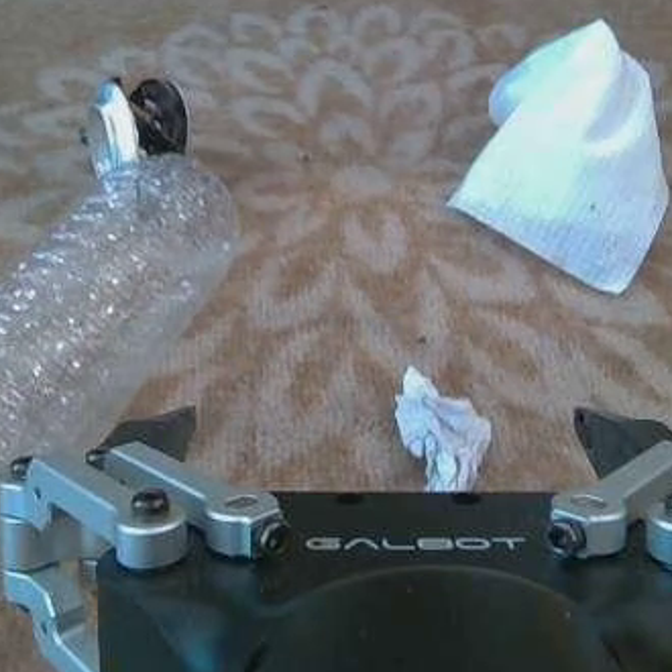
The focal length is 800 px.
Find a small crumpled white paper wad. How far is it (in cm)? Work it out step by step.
Pixel: (440, 428)
Opposite edges: (394, 412), (481, 465)
Size in the image = √((481 - 394)² + (465 - 412)²) = 102 px
Actual size ≈ 3.5 cm
Depth = focal length · actual size / size in the image = 800 · 3.5 / 102 = 27.5 cm
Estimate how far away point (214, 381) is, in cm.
30.3
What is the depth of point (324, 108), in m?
0.462
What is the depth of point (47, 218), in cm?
38.3
